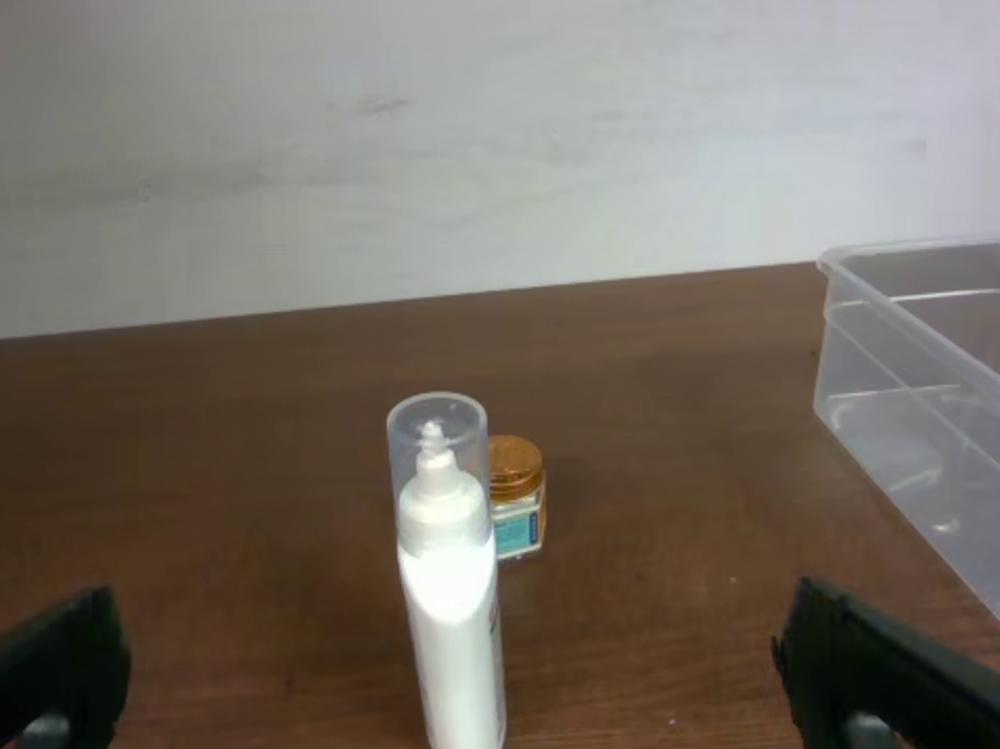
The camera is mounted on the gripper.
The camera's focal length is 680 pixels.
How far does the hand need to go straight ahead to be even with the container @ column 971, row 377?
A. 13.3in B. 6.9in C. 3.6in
B
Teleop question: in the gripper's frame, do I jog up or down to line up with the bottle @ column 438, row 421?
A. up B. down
B
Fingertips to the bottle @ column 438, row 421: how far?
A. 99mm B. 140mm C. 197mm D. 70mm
A
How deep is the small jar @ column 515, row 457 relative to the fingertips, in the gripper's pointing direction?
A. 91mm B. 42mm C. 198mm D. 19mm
C
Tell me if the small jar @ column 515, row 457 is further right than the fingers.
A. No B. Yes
B
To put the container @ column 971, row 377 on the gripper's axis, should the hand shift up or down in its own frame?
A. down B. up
A
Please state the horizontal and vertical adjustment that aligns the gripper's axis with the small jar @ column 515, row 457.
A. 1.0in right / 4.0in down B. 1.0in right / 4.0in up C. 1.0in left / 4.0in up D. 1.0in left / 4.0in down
A
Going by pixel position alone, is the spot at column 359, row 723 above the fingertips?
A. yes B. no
B
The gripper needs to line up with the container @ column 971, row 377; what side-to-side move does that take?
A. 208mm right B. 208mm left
A
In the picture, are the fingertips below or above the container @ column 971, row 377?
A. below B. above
A
